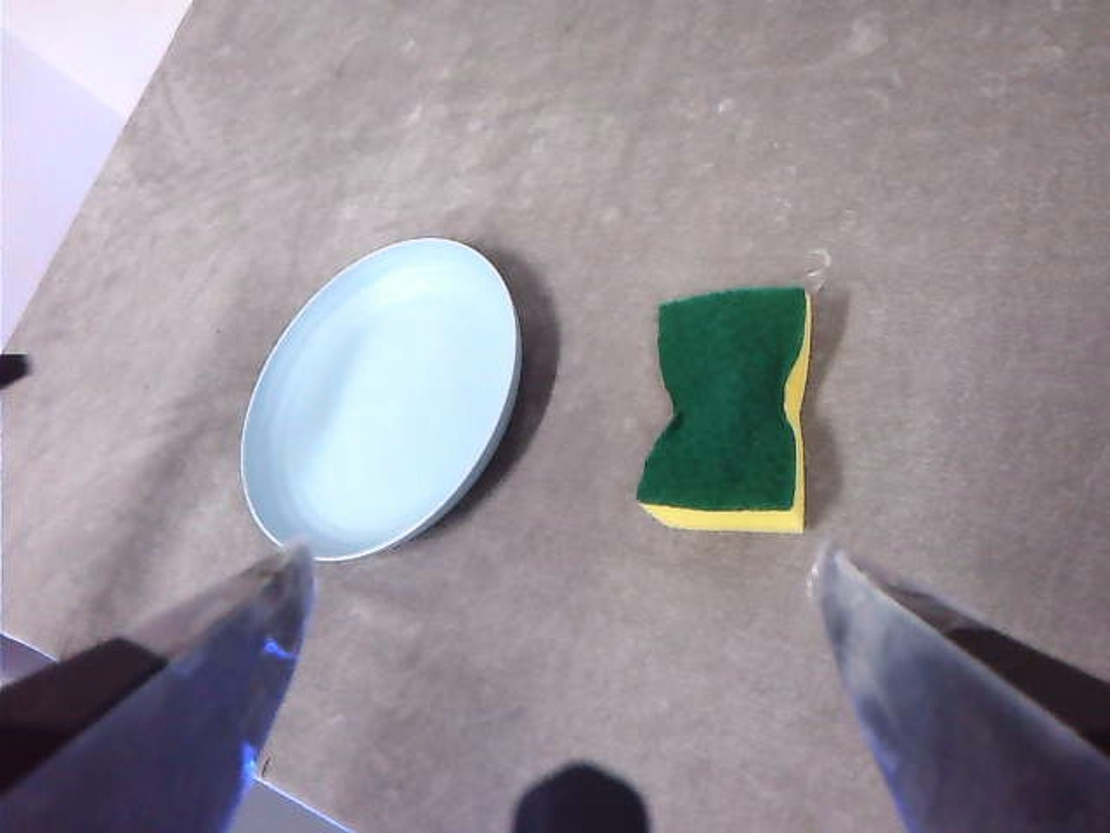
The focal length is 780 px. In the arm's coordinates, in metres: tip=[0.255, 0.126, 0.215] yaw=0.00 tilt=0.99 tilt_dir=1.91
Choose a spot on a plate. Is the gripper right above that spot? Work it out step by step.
Plate: pixel (384, 398)
Where the gripper would land: (814, 741)
Error right in the picture ≈ -0.221 m
Error up in the picture ≈ 0.204 m
Picture right, in the arm's axes = (cos(yaw), sin(yaw)) = (cos(0.00), sin(0.00)) = (1.000, 0.000)
Picture up, in the arm's axes = (-sin(yaw), cos(yaw)) = (0.000, 1.000)
Move = error right × picture right + error up × picture up = -0.221 × (1.000, 0.000) + 0.204 × (0.000, 1.000) = (-0.221, 0.204) m
New position = tip + move = (0.255, 0.126) + (-0.221, 0.204) = (0.034, 0.330) m
Length of the move = √((-0.221)² + 0.204²) = 0.301 m
Lined up (within 0.02 m)? 0.301 ≥ 0.02, so no
